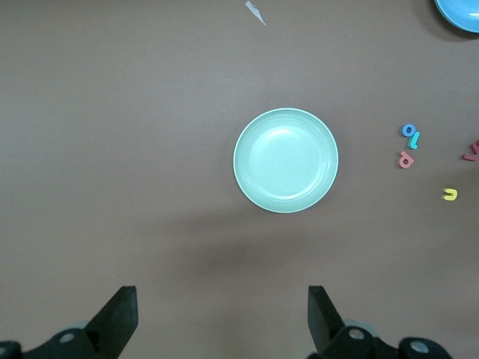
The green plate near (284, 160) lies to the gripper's right.
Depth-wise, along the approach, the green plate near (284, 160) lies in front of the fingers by 405 mm.
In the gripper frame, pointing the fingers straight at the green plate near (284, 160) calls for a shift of 92 mm right and 70 mm up.
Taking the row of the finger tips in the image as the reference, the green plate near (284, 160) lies above it.
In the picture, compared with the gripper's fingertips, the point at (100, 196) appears higher.
